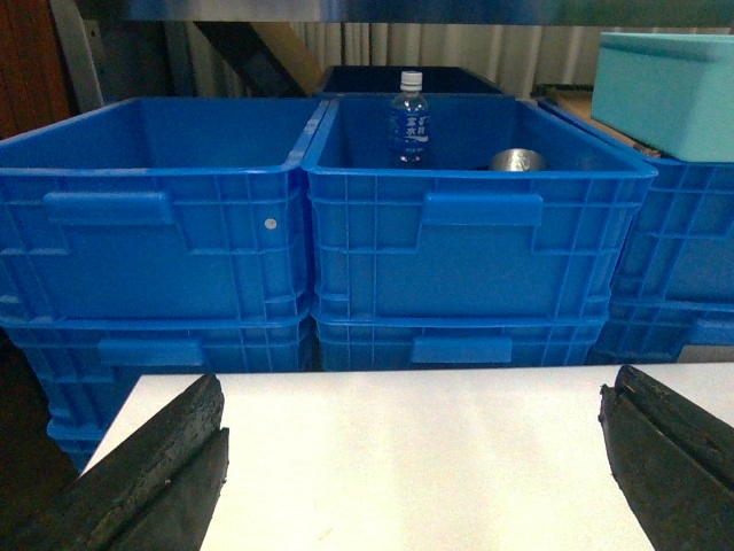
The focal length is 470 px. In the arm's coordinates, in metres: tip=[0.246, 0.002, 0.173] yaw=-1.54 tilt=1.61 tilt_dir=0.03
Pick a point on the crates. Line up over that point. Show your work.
Crates: at (470, 230)
Spot straight below the gripper: below the image
Offset right in the image ≈ 0.079 m
Offset up in the image ≈ 0.324 m
Image right, in the arm's axes = (cos(yaw), sin(yaw)) = (cos(-1.54), sin(-1.54)) = (0.031, -1.000)
Image up, in the arm's axes = (-sin(yaw), cos(yaw)) = (1.000, 0.031)
Move = offset right × image right + offset up × image up = 0.079 × (0.031, -1.000) + 0.324 × (1.000, 0.031) = (0.326, -0.069) m
Goal = tip + move = (0.246, 0.002) + (0.326, -0.069) = (0.572, -0.067) m
Distance to move = √(0.326² + (-0.069)²) = 0.333 m
Lined up to begin with (within 0.02 m)? 0.333 ≥ 0.02, so no
